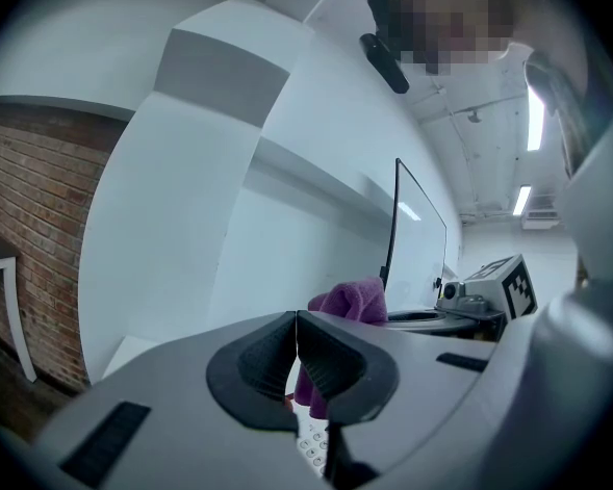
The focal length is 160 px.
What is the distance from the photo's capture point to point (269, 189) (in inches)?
25.70

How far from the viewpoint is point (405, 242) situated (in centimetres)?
75.0

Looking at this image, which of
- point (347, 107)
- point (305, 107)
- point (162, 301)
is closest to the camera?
point (162, 301)

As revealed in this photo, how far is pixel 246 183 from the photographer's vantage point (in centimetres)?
59.8

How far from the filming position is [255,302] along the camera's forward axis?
0.659m

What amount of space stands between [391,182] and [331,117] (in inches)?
22.81

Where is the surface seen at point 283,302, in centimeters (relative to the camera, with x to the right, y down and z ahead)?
(-10.9, 27.9, 73.3)

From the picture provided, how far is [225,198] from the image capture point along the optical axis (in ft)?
1.308

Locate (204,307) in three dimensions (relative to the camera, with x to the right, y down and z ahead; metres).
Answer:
(-0.287, 0.182, 0.381)

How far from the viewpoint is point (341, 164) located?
676mm

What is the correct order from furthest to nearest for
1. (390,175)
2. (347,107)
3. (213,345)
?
(390,175), (347,107), (213,345)

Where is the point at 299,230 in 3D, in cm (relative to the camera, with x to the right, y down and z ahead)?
(-3.5, -7.0, 75.0)

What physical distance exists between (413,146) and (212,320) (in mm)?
2120

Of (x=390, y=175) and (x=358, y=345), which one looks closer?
(x=358, y=345)

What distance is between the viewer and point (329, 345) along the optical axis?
78mm

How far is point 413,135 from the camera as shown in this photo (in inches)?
51.89

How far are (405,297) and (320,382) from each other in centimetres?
92.0

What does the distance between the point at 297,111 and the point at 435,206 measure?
1950 mm

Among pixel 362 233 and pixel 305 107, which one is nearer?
pixel 305 107

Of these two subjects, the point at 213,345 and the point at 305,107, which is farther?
the point at 305,107

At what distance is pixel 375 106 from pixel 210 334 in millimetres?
1490

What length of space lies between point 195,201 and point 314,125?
0.584 metres

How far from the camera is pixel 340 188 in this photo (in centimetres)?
73.7
